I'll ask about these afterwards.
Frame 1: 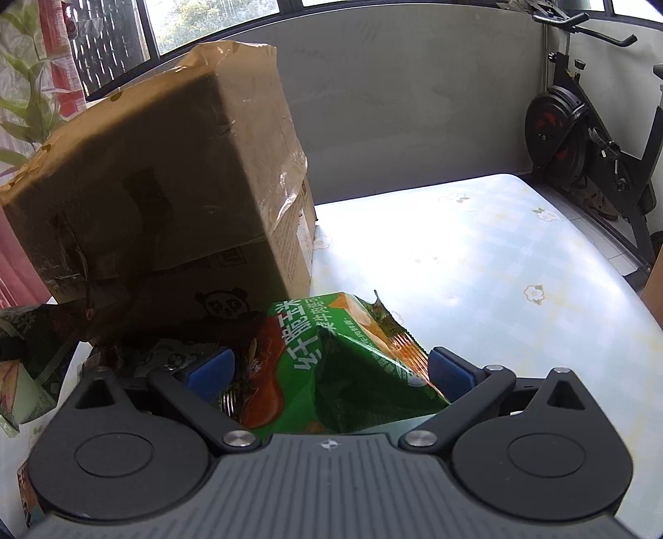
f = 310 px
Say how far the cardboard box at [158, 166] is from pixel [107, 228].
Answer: 0.076 m.
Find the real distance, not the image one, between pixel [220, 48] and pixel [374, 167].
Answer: 1.465 m.
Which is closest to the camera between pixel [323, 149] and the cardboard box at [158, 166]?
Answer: The cardboard box at [158, 166].
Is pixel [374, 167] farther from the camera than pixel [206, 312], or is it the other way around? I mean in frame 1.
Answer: Pixel [374, 167].
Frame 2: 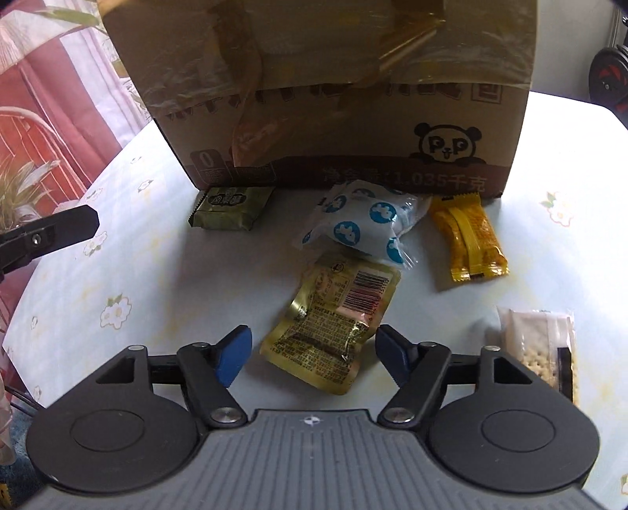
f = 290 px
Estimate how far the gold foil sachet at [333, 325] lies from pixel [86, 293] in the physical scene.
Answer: 0.273 m.
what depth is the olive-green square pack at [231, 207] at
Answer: 0.234 m.
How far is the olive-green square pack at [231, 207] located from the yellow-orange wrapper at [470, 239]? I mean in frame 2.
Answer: 0.184 m.
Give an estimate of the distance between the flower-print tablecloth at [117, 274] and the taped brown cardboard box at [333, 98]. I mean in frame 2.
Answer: 0.257 m.
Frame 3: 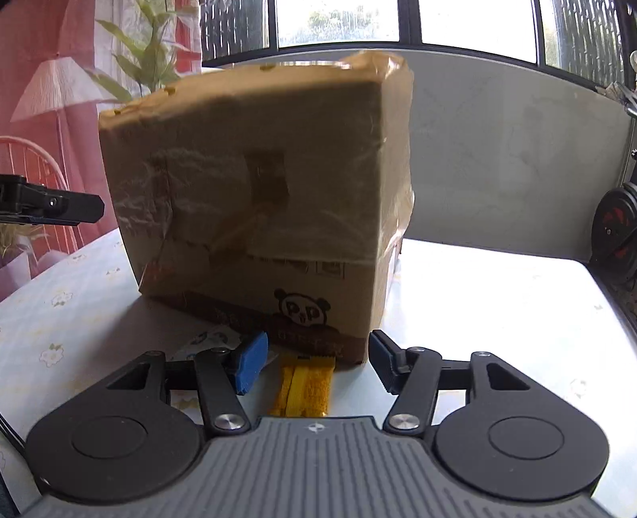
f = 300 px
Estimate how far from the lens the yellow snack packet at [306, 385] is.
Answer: 0.209 m.
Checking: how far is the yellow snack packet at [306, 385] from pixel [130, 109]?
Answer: 0.279 m.
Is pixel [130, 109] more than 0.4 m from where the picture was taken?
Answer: No.
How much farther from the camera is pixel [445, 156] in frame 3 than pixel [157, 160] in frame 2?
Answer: 0.929 m.
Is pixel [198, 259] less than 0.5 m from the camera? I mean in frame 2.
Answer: Yes.
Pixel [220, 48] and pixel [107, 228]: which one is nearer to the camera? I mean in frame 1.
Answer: Pixel [220, 48].
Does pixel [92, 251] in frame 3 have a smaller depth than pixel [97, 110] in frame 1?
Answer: No.
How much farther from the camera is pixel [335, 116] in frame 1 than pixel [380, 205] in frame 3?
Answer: 1.158 m.
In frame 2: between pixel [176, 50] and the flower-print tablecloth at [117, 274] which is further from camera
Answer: The flower-print tablecloth at [117, 274].
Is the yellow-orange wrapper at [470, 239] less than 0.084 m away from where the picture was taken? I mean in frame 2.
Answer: No.
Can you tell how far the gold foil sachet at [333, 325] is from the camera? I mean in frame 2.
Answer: 0.165 m.
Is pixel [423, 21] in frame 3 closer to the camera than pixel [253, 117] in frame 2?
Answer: No.
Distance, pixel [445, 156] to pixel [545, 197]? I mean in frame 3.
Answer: 0.616 m.
